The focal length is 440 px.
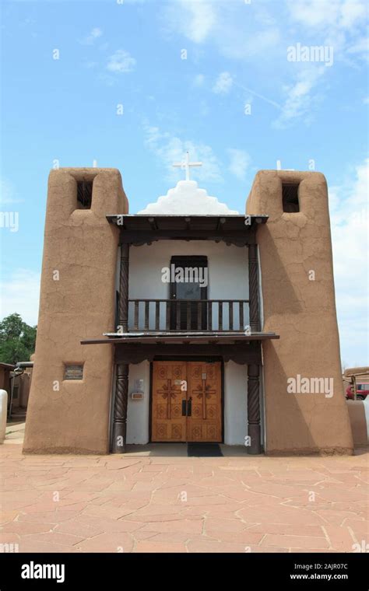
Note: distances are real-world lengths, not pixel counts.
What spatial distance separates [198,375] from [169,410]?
1.27 m

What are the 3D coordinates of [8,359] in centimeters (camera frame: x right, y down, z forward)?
(-1510, 552, 3822)

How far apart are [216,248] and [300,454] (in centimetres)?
614

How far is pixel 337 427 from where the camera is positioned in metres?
11.3

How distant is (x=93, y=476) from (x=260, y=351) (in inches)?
201

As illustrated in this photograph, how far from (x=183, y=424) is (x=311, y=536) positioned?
7.24 metres

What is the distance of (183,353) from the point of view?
11.6m

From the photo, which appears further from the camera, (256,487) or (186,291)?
(186,291)

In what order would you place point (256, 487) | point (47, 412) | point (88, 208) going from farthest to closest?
point (88, 208) > point (47, 412) > point (256, 487)

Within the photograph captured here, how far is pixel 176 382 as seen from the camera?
12781 millimetres

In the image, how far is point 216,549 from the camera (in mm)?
5121

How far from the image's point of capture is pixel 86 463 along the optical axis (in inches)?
402

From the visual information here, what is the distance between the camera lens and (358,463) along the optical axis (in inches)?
406

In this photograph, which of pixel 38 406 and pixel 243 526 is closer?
pixel 243 526

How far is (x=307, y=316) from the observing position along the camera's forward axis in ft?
38.6

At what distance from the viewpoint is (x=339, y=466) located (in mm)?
10062

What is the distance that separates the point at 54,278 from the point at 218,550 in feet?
28.1

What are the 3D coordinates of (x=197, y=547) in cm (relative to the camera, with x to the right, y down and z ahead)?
(15, 294, 518)

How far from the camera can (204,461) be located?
10.4 meters

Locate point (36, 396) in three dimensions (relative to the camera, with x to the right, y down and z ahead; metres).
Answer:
(-3.75, 2.58, 11.30)

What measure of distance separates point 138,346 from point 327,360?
4.94 metres

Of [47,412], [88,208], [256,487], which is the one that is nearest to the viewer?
[256,487]

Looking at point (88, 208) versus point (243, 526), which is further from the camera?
point (88, 208)
